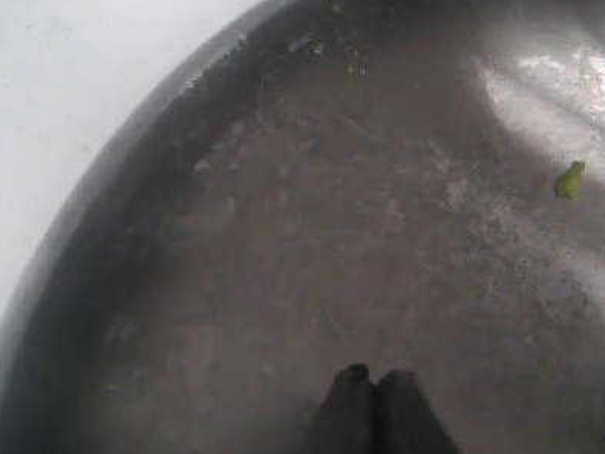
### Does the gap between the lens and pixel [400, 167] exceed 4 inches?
Yep.

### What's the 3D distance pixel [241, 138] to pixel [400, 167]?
1.3 inches.

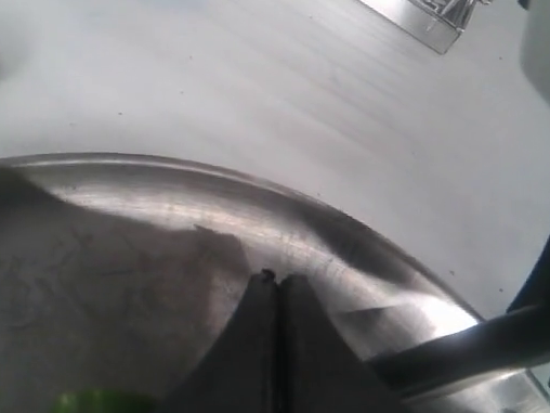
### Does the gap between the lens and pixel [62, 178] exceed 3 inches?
Yep.

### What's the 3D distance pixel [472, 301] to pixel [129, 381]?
4.8 inches.

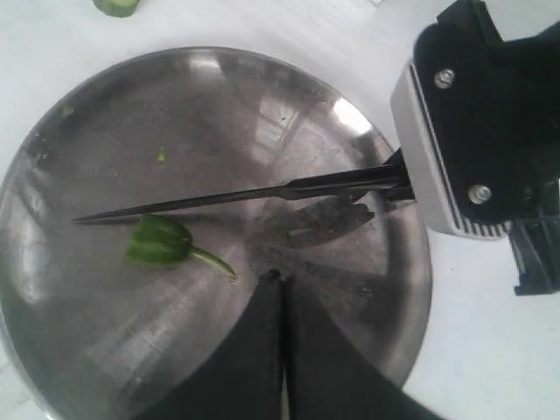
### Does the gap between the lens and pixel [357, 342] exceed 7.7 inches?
Yep.

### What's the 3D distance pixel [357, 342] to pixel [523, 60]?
7.7 inches.

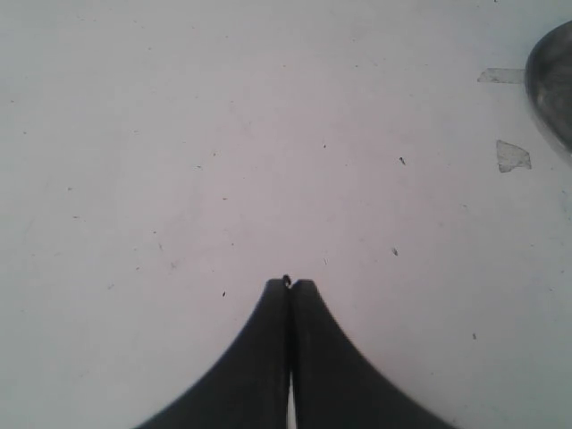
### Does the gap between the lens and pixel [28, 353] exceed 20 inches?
Nope.

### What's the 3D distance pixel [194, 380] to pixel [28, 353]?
3.9 inches.

